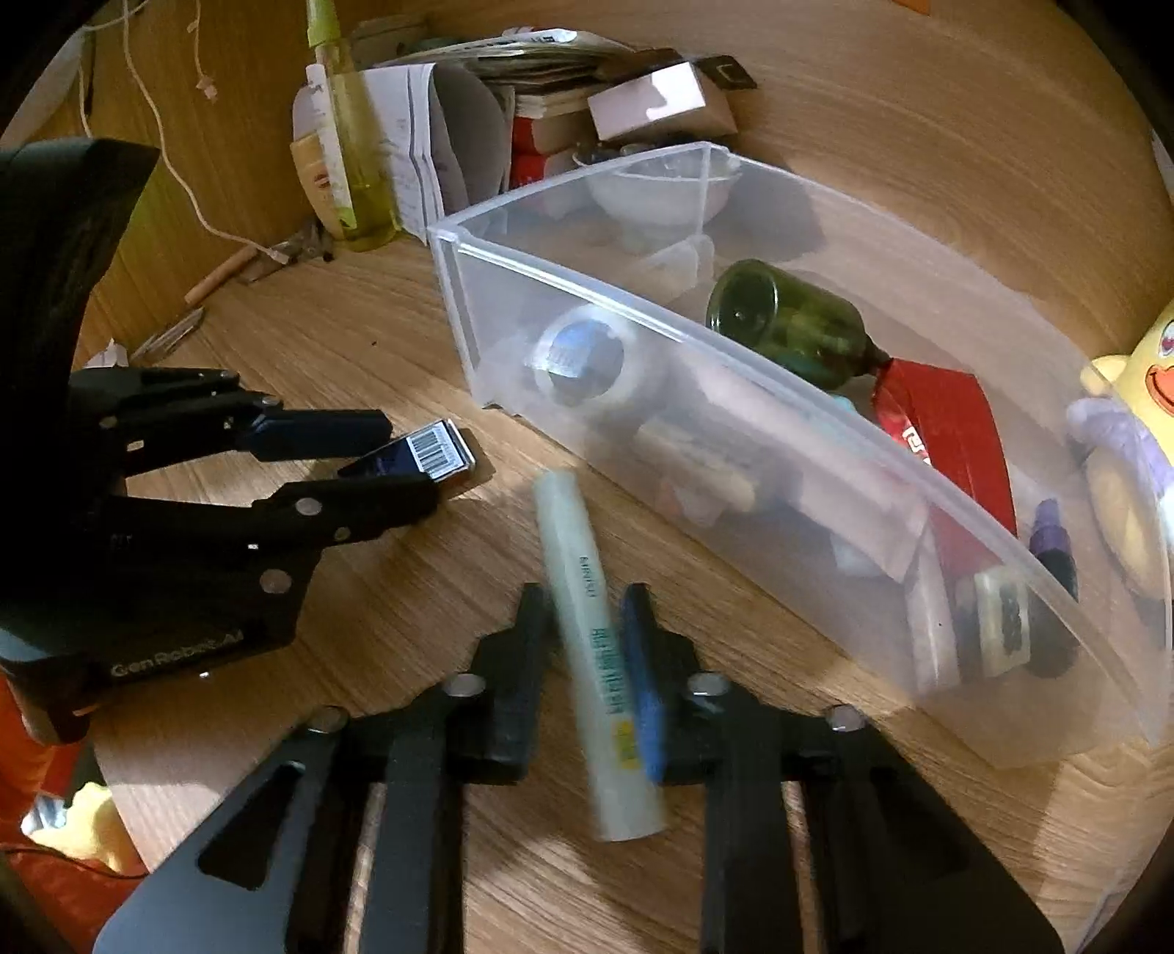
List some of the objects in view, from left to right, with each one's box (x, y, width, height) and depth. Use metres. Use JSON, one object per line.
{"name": "clear plastic bin", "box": [431, 143, 739, 622], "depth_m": 0.097}
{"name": "white bowl", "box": [586, 150, 155, 80], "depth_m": 0.180}
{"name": "green glass bottle", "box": [707, 259, 182, 132], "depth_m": 0.135}
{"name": "red packet", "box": [872, 359, 145, 217], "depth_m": 0.132}

